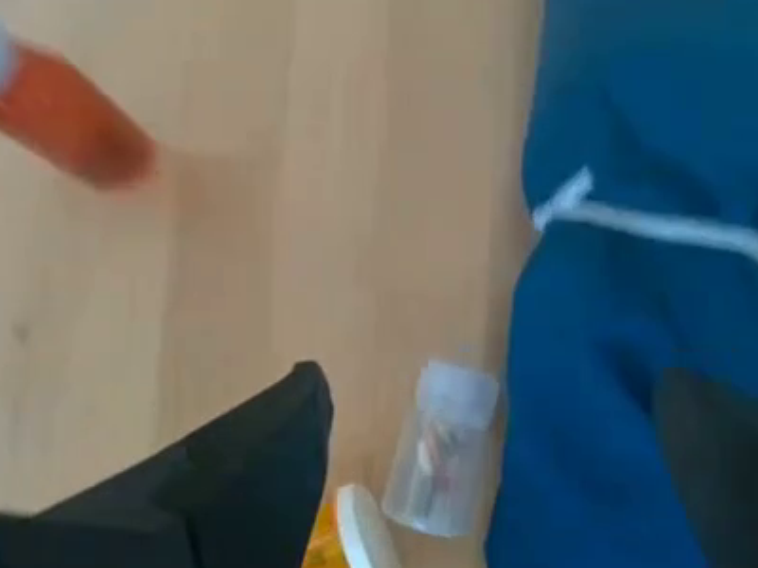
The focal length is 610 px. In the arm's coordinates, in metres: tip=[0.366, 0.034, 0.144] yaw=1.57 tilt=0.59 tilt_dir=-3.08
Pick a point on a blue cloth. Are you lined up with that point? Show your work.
Blue cloth: pixel (656, 300)
Going straight down, the gripper lands at: (467, 420)
Error right in the picture ≈ 0.056 m
Error up in the picture ≈ 0.034 m
Picture right, in the arm's axes = (cos(yaw), sin(yaw)) = (cos(1.57), sin(1.57)) = (0.001, 1.000)
Picture up, in the arm's axes = (-sin(yaw), cos(yaw)) = (-1.000, 0.001)
Move = error right · picture right + error up · picture up = 0.056 · (0.001, 1.000) + 0.034 · (-1.000, 0.001) = (-0.034, 0.056) m
Goal = tip + move = (0.366, 0.034) + (-0.034, 0.056) = (0.332, 0.090) m
Length of the move = √((-0.034)² + 0.056²) = 0.066 m
Lined up (within 0.02 m)? 0.066 ≥ 0.02, so no
